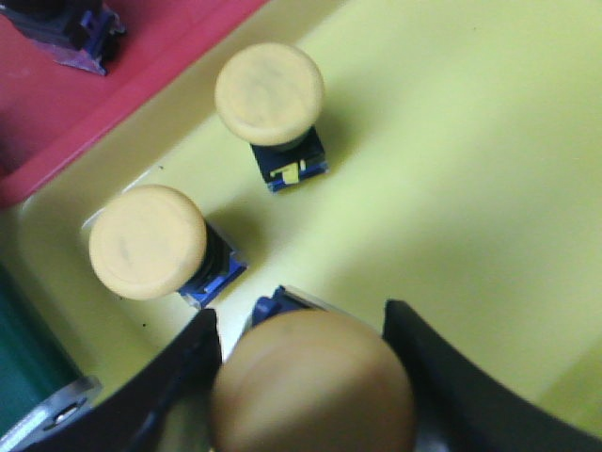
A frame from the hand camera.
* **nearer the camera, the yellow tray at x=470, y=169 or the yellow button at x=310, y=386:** yellow button
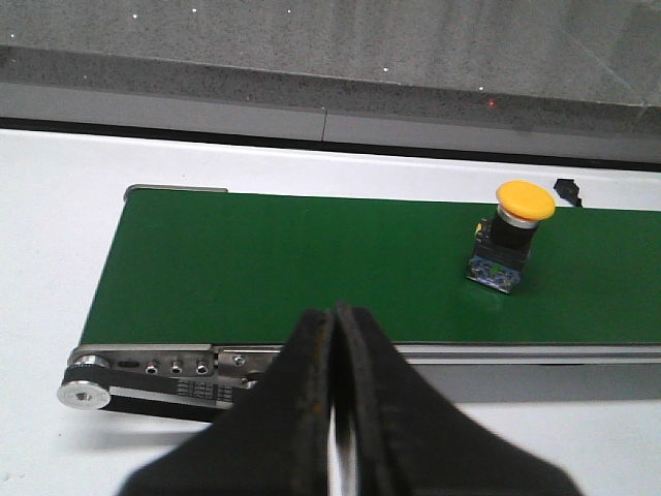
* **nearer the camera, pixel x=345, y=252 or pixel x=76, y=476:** pixel x=76, y=476
